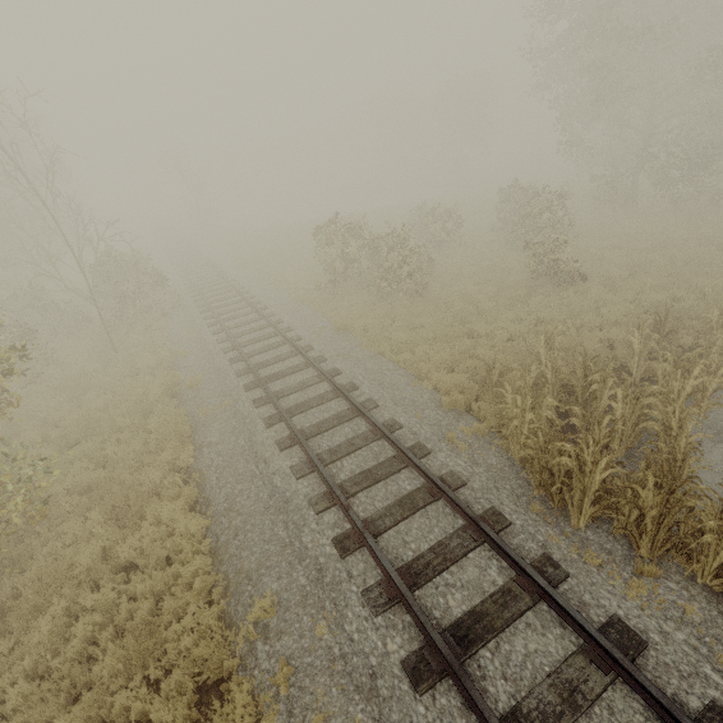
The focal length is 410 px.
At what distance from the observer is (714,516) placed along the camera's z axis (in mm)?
5158

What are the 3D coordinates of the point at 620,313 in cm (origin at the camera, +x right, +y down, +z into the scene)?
(814, -153, 1256)

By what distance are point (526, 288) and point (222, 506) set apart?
41.9ft

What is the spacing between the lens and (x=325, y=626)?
5.74 meters

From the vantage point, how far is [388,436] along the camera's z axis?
845 centimetres

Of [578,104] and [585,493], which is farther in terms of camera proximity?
[578,104]

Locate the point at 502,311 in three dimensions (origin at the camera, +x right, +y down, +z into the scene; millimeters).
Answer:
(5211, -1886, 14833)

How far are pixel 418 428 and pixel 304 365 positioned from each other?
456 cm

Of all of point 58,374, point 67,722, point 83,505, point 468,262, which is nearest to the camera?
point 67,722

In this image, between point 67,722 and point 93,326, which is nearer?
point 67,722

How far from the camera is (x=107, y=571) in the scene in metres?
7.53

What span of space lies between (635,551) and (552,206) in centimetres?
1777

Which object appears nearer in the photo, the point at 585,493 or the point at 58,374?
the point at 585,493

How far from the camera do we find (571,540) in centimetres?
621

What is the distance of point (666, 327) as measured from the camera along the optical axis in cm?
1039

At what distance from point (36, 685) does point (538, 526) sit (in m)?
7.23

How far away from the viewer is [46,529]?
341 inches

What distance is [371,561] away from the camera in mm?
6340

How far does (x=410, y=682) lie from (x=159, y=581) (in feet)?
14.5

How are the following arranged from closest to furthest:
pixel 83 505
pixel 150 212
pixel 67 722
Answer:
pixel 67 722, pixel 83 505, pixel 150 212
